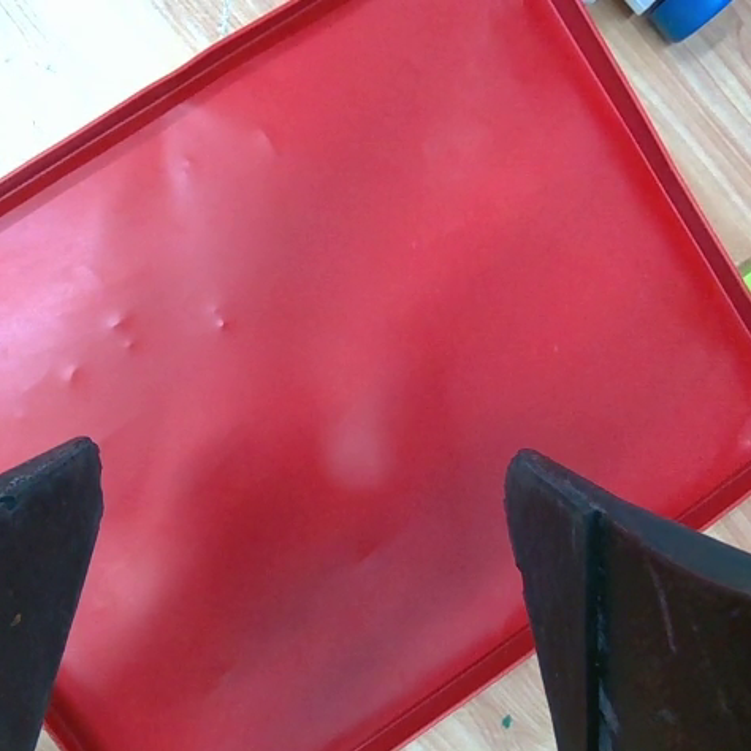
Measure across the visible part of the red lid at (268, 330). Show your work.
Real size ≈ 20.4 cm
Edge pixels: (127, 103), (486, 682)
Apparent size = √((486 − 127)² + (682 − 103)²) = 681 px
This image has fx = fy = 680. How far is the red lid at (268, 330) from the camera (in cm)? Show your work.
Distance = focal length × real size / apparent size = 680 × 20.4 / 681 = 20.4 cm
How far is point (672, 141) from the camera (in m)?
0.215
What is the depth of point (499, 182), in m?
0.209
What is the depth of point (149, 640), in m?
0.202
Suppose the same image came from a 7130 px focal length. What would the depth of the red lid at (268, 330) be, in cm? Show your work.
Distance = focal length × real size / apparent size = 7130 × 20.4 / 681 = 213.6 cm
